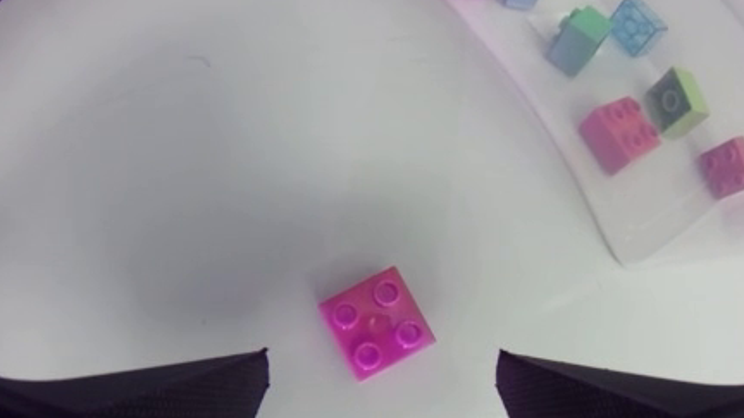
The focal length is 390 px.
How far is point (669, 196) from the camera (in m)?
0.180
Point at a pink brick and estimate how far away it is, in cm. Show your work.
Position in the image: (374, 320)
Edges: (338, 343), (416, 302)
Size in the image = sqrt((416 - 338)^2 + (343 - 302)^2) = 88 px
Actual size: about 3.1 cm
Depth = focal length * actual size / size in the image = 390 * 3.1 / 88 = 13.7 cm
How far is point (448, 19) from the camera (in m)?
0.194
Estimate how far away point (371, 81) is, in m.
0.179
